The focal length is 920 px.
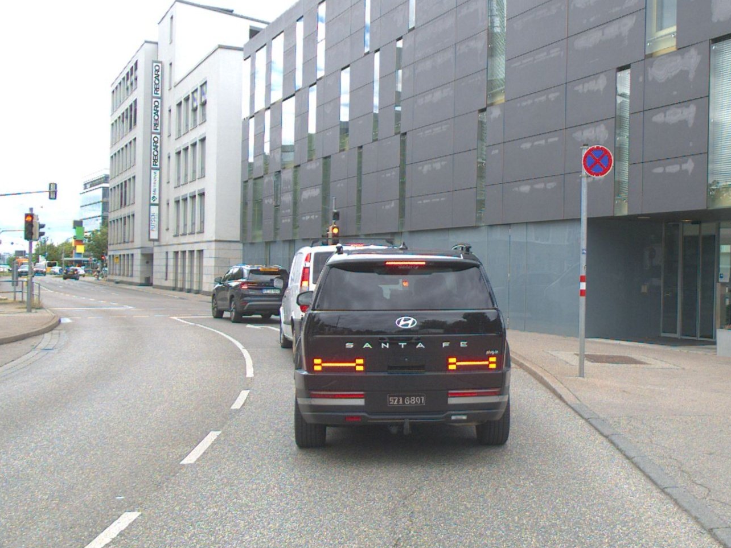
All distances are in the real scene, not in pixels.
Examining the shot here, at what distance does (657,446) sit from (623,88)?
557 inches

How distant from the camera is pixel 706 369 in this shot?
13795 mm

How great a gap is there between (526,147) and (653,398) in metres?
14.3

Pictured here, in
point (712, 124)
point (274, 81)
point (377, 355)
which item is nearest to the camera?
point (377, 355)

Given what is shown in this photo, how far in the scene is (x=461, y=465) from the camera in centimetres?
729

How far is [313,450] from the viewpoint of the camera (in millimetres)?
8137

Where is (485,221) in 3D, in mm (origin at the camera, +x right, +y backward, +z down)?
(3412, -25876, -1412)

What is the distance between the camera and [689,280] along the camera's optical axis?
75.7ft

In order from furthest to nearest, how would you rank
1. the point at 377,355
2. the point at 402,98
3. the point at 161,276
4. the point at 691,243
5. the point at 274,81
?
1. the point at 161,276
2. the point at 274,81
3. the point at 402,98
4. the point at 691,243
5. the point at 377,355

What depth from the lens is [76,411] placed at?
1076 centimetres

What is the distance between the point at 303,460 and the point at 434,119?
22.7m

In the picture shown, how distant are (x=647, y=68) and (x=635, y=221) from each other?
13.9ft

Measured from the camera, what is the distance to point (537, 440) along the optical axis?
829 cm

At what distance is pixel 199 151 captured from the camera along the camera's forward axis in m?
62.1

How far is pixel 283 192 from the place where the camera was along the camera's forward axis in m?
44.2

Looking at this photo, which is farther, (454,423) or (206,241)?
(206,241)

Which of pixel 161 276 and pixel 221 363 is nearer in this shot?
pixel 221 363

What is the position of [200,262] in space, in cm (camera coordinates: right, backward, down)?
(-1088, -6203, -73)

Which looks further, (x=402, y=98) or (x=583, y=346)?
(x=402, y=98)

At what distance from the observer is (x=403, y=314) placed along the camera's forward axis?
289 inches

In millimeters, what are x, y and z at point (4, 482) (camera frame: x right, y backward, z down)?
(-2689, -7149, 1492)

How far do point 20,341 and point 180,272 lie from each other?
46239 millimetres

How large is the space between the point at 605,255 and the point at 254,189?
97.9 feet
